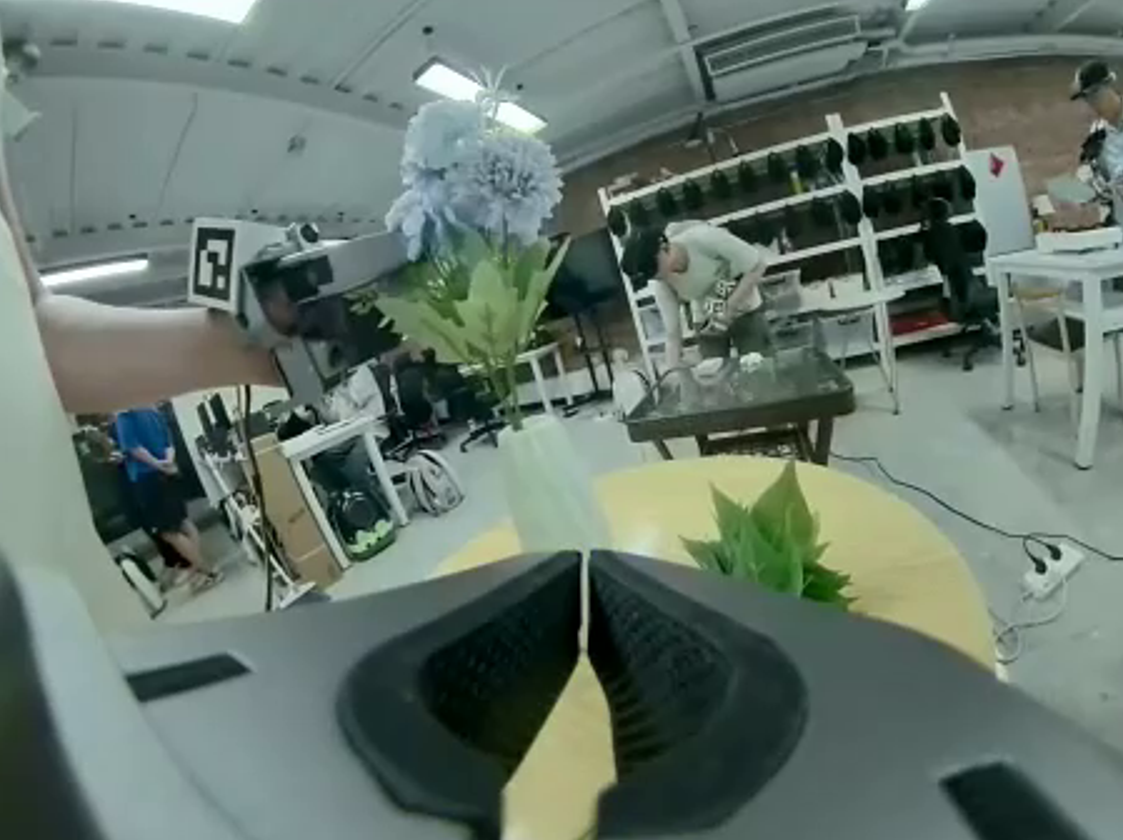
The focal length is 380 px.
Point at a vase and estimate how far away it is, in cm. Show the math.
Pixel: (541, 486)
Edge pixels: (505, 502), (591, 475)
Size in pixels = sqrt((591 - 505)^2 + (502 - 475)^2) = 90 px
Actual size ≈ 6.6 cm
Depth = focal length * actual size / size in pixels = 380 * 6.6 / 90 = 27.9 cm
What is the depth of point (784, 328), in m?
2.980
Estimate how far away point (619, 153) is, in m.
3.625
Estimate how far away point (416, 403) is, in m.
4.337
